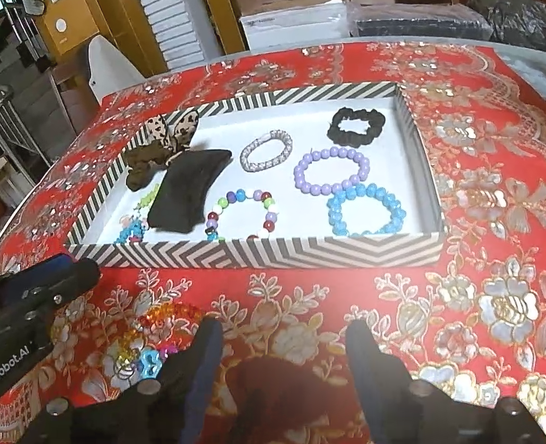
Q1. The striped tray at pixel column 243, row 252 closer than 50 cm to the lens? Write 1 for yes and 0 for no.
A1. 1

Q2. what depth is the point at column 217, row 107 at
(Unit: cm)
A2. 38.5 cm

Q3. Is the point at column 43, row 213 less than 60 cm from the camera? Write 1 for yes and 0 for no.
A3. 1

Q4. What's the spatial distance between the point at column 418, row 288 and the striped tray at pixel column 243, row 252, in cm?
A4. 12.1 cm

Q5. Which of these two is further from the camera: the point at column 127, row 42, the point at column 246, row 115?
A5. the point at column 127, row 42

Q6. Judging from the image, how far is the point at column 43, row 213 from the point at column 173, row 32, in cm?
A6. 100.5 cm

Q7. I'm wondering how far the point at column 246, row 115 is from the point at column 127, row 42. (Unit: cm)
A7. 107.5 cm

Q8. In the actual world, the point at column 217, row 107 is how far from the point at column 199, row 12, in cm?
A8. 102.6 cm

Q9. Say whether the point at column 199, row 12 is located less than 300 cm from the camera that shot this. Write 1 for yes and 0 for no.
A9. 1

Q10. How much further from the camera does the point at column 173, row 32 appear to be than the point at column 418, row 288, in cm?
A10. 88.7 cm

